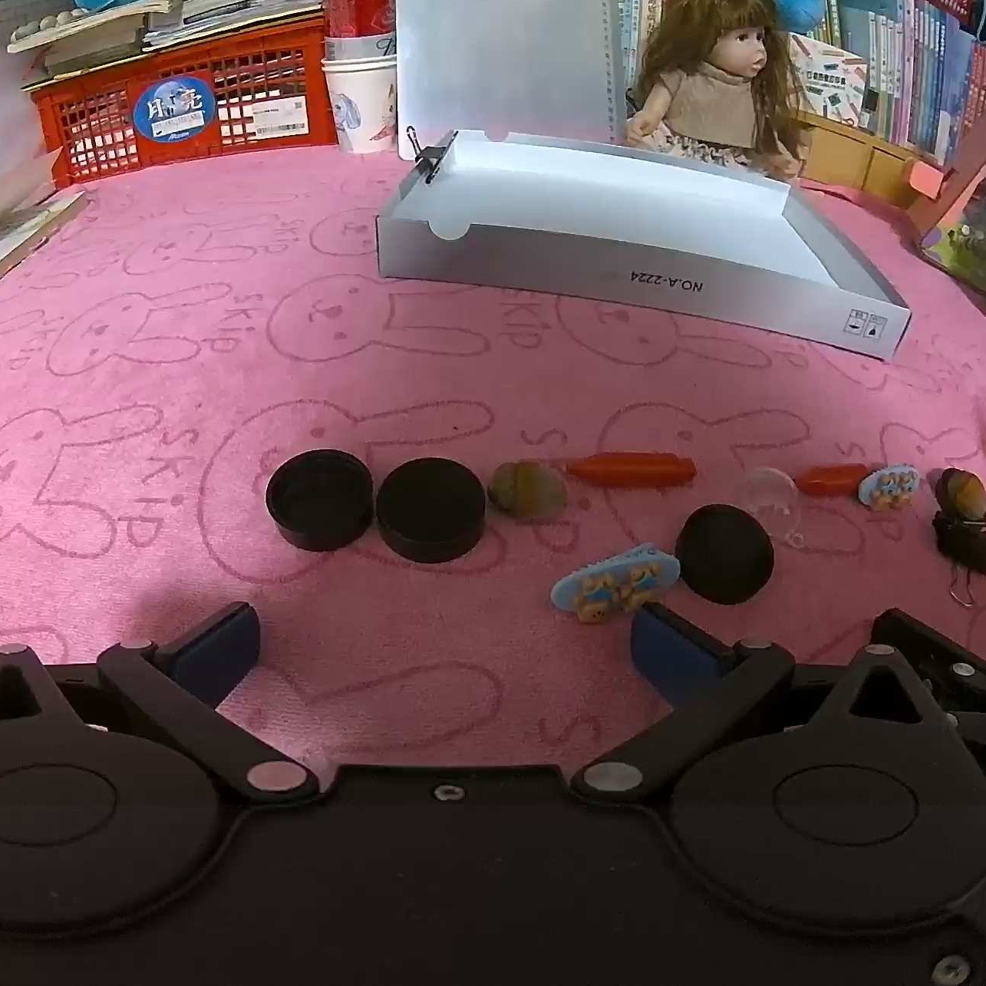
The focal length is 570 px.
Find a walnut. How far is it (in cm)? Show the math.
Pixel: (527, 489)
Endpoints: (487, 487), (567, 493)
Span in pixels = √((567 − 487)² + (493 − 487)²) = 80 px
Real span ≈ 2.5 cm
Distance from the camera = focal length × real span / span in pixels = 570 × 2.5 / 80 = 17.8 cm
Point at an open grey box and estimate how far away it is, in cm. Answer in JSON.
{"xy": [637, 285], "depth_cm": 26.4}
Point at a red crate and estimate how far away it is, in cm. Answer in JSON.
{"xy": [184, 104], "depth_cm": 48.5}
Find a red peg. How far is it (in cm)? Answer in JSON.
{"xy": [631, 470], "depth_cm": 18.7}
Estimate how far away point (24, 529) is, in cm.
17.5
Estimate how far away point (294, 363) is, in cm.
23.9
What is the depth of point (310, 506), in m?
0.171
